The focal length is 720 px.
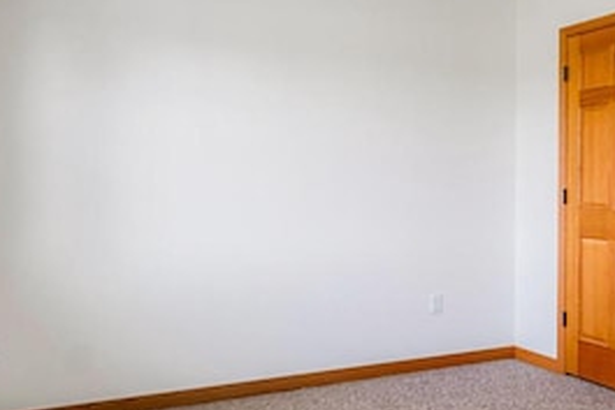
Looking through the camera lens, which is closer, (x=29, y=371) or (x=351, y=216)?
(x=29, y=371)

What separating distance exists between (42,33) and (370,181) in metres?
1.88

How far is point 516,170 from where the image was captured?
4635 mm

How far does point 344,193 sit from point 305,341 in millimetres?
879

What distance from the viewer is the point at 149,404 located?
148 inches

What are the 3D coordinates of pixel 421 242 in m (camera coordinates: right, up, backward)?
(0.71, -0.23, -4.39)

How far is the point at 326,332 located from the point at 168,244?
1.04m

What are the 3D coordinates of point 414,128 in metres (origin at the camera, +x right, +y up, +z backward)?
(0.66, 0.47, -4.38)

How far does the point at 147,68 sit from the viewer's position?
12.4ft

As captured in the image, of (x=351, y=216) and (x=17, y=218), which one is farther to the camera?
(x=351, y=216)

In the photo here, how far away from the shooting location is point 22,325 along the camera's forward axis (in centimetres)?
357

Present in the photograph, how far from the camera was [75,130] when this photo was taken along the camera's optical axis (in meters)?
3.65

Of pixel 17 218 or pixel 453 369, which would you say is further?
pixel 453 369

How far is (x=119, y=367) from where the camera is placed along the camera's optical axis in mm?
3731

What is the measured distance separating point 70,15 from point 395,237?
2119 millimetres

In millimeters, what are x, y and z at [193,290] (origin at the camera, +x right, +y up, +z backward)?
(-581, -453, -3871)

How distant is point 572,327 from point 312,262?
1.60 metres

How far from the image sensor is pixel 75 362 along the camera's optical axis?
12.0 ft

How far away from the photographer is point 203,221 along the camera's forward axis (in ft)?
12.8

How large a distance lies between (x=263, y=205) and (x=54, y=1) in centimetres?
143

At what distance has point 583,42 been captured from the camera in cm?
408
